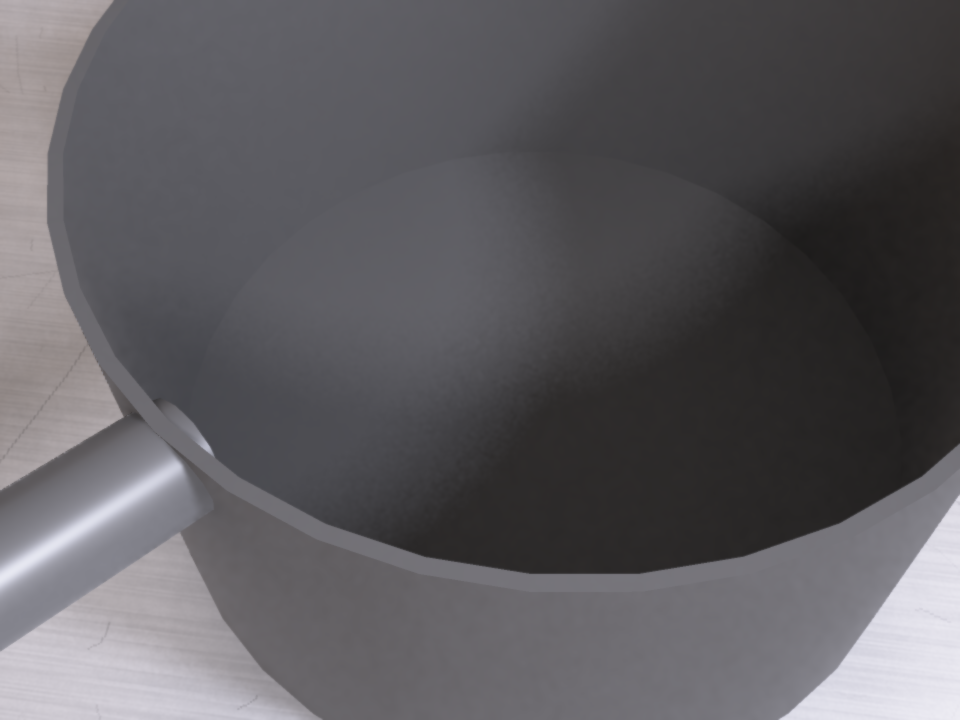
[request] Could you estimate how far the point at [651, 496] is from the camera in mm?
[reply] 341
[request] What depth would a depth sensor at the camera report for the point at [770, 489] in mm?
[reply] 342
[request] Pick the farther one: the point at [98, 346] or the point at [8, 473].
[reply] point at [8, 473]
[request] Report the depth value at the point at [371, 360]. (Unit: mm)
[reply] 365
[request] Give the depth of the point at [635, 557] relative to the camera. (Unit: mm)
[reply] 332
[request] The point at [651, 496] to the point at [98, 346], how far in mm?
[reply] 159
